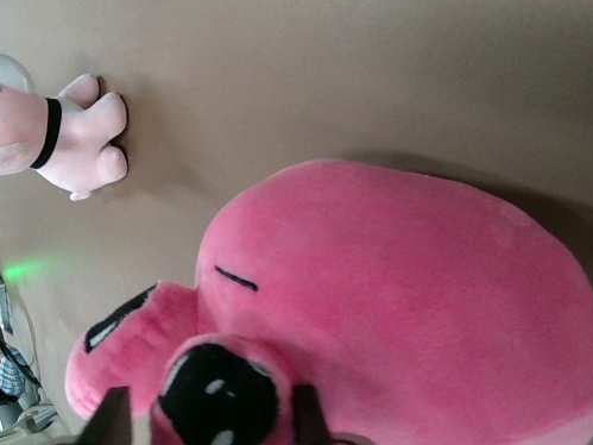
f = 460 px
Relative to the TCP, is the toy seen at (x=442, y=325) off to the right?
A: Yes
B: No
A
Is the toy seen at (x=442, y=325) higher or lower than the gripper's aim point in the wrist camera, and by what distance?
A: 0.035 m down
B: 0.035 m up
B
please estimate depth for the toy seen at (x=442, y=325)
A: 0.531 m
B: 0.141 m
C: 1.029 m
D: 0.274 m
B
